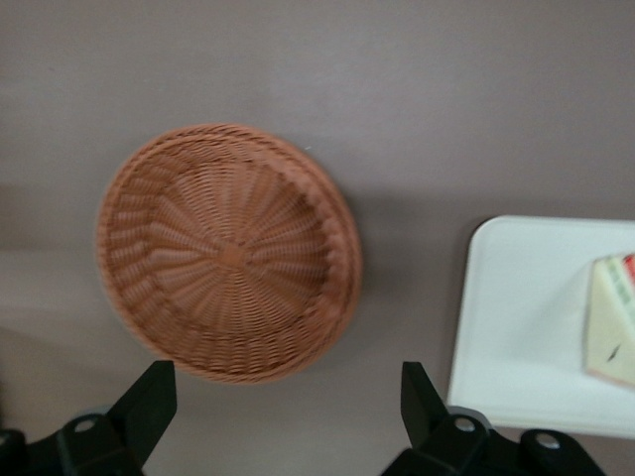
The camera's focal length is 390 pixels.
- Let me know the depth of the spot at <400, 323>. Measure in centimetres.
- The camera is 46.9 centimetres from the spot at <400, 323>.
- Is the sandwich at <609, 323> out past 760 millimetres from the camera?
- Nope
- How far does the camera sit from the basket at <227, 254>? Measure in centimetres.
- Roughly 45.4 centimetres from the viewpoint.
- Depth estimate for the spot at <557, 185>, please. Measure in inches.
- Its depth is about 16.2 inches.
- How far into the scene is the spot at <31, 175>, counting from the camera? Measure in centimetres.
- Looks like 46.6 centimetres.
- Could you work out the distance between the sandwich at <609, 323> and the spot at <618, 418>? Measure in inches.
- approx 5.2 inches
